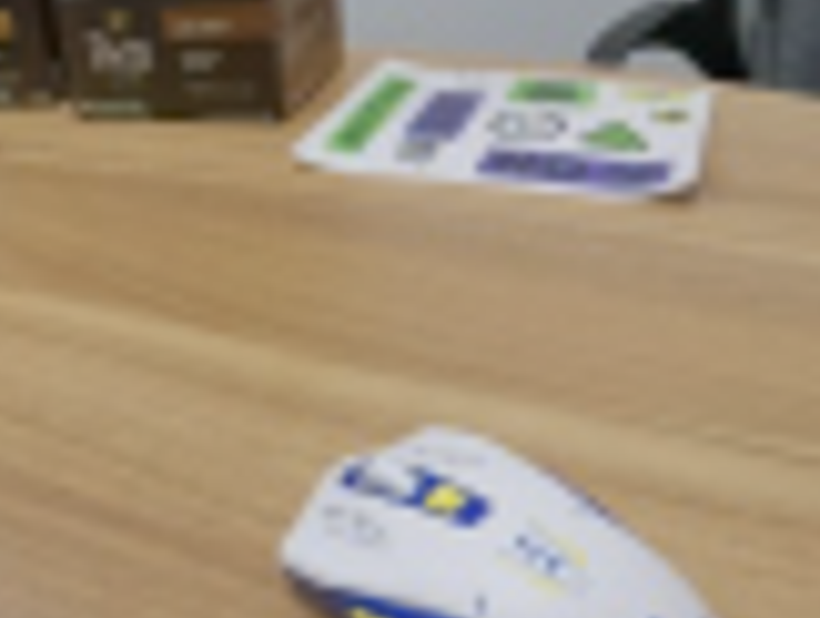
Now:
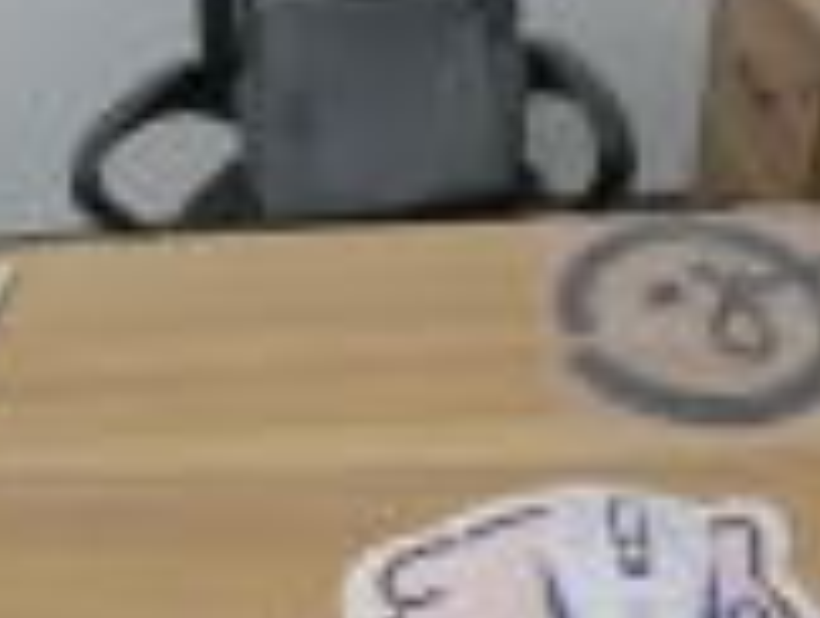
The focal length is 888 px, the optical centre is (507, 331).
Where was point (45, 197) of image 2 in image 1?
hidden
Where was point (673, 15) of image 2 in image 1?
out of view
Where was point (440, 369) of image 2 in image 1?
out of view
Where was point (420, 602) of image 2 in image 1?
out of view
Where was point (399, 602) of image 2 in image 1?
out of view
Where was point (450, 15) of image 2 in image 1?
out of view
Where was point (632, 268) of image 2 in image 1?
out of view
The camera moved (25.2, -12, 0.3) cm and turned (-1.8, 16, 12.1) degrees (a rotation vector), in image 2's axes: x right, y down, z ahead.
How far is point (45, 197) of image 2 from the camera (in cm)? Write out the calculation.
Same point in image 1: hidden, so can't triangulate
Depth: about 174.5 cm
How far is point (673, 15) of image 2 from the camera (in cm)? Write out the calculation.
Same point in image 1: out of view, so can't triangulate
Depth: about 160.9 cm
